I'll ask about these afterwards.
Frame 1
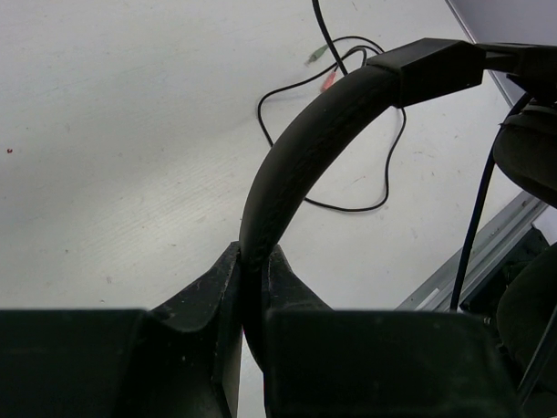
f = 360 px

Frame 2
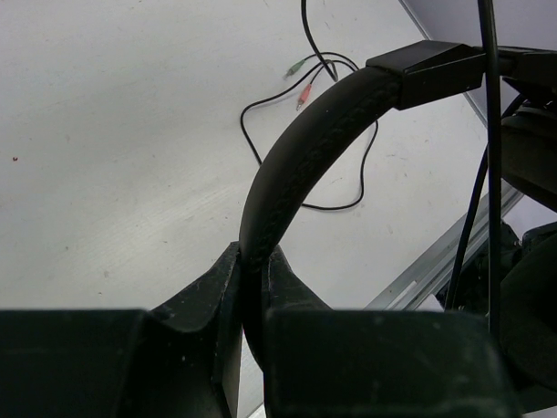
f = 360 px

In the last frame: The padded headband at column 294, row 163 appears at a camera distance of 4.1 inches.
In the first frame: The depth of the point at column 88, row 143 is 13.5 inches.
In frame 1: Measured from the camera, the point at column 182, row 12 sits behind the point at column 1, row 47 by 3.2 inches.
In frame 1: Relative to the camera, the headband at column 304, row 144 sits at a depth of 4.0 inches.
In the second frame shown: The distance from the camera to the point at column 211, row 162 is 16.9 inches.
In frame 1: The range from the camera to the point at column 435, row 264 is 18.5 inches.
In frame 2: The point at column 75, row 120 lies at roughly 15.0 inches from the camera.
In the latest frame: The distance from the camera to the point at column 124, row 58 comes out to 16.6 inches.
